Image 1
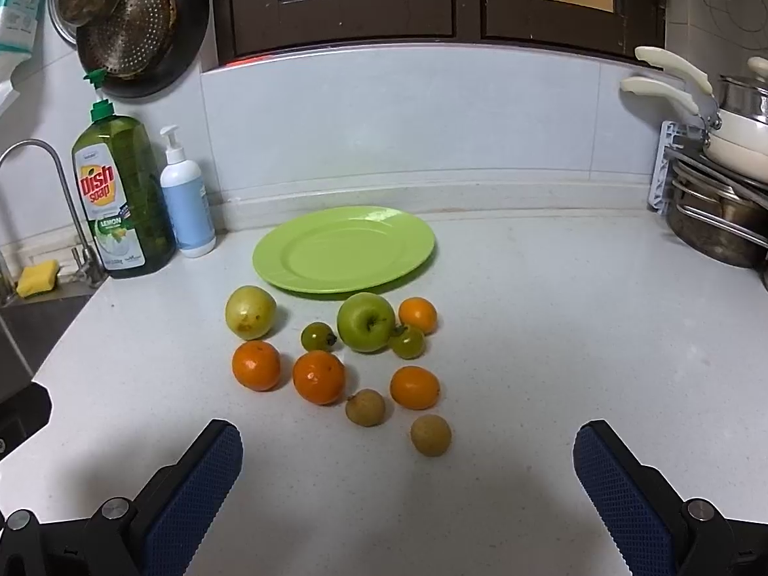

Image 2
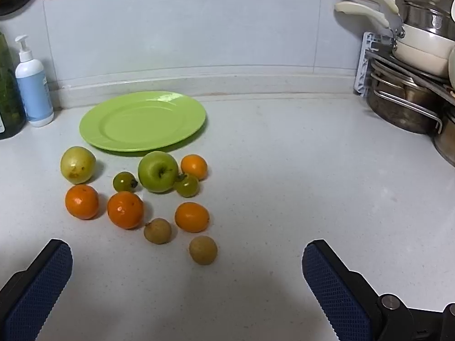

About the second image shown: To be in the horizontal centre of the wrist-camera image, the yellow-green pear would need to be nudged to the right.
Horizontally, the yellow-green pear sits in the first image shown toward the left.
